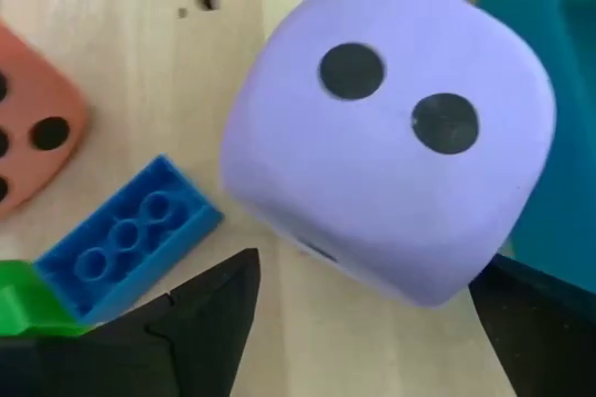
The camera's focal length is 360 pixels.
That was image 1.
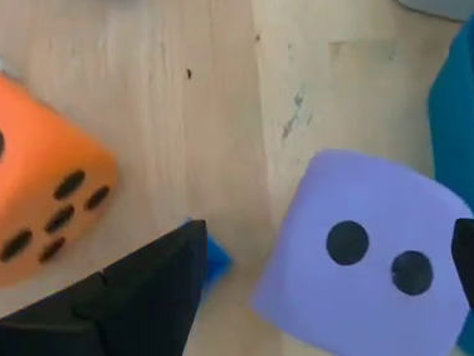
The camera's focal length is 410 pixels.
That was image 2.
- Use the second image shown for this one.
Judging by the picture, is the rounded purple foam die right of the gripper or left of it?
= right
